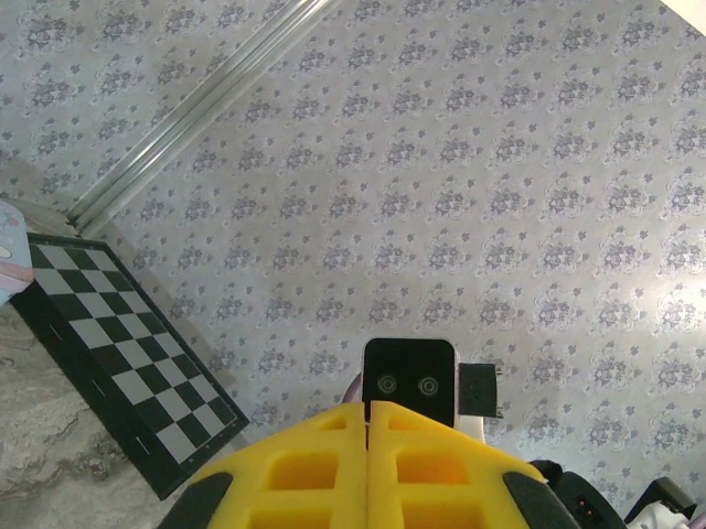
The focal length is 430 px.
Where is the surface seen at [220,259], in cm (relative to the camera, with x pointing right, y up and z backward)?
(-23.8, 1.0, -74.5)

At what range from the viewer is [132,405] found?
46.2 centimetres

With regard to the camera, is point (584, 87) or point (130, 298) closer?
point (130, 298)

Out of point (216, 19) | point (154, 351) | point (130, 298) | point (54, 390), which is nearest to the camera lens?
point (54, 390)

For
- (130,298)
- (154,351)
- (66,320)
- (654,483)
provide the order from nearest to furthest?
1. (654,483)
2. (66,320)
3. (154,351)
4. (130,298)

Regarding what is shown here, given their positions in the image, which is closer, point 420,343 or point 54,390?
point 420,343

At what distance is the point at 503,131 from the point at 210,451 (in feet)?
2.04

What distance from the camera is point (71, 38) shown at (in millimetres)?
539

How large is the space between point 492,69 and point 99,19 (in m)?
0.57

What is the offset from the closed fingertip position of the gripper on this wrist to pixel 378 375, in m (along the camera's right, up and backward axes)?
(0.008, -0.013, -0.096)

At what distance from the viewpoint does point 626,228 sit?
25.36 inches

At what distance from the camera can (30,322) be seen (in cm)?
47.7

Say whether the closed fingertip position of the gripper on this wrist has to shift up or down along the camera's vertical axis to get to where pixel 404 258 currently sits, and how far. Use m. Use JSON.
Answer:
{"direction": "up", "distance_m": 0.046}

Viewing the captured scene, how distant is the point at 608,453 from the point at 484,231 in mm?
370

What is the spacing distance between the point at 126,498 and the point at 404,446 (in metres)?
0.47

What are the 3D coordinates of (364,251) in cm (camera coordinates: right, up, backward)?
(1.0, 2.2, -70.7)

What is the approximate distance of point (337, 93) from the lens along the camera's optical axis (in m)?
0.74

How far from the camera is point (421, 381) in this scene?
18.4 centimetres

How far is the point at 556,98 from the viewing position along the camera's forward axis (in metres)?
0.68

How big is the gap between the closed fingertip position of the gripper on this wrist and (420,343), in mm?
101

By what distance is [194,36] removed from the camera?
663 millimetres

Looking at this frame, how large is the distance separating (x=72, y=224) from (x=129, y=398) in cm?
44.3

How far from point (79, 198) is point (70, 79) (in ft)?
0.80

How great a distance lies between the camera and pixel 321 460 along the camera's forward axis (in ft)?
0.23

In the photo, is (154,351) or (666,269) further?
(666,269)

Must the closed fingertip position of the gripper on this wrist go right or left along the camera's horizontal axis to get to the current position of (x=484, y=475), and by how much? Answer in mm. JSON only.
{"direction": "right", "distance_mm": 17}

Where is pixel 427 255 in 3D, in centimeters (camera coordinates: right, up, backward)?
(11.0, 1.6, -69.0)
